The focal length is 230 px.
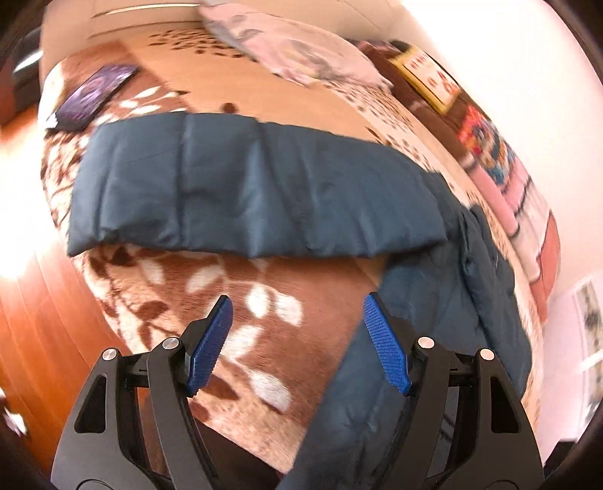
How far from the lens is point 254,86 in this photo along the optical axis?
0.275 meters

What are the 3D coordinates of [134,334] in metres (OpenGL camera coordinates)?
(-0.096, -0.054, -0.102)

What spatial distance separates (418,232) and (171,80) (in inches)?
13.03

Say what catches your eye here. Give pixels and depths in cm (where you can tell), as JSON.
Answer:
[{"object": "phone", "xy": [94, 94]}, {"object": "pale pillow", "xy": [294, 49], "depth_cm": 34.5}]

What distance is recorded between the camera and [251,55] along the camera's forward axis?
0.328 m

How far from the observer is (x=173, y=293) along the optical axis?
12.5 cm

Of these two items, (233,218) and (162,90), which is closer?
(233,218)

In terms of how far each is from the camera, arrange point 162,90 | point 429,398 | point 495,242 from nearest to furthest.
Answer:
1. point 429,398
2. point 162,90
3. point 495,242

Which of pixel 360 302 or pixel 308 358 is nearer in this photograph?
pixel 308 358

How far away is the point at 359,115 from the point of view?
0.389m

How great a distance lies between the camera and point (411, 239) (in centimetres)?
17.8

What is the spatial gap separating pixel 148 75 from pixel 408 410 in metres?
0.381

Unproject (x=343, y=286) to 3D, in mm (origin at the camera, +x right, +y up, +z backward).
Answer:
(36, -35, -177)

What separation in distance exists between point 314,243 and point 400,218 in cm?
8.1

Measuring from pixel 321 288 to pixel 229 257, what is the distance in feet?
0.229

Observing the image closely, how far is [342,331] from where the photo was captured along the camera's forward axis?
0.158m

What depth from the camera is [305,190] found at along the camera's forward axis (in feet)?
0.580

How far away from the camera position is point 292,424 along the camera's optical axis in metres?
0.114
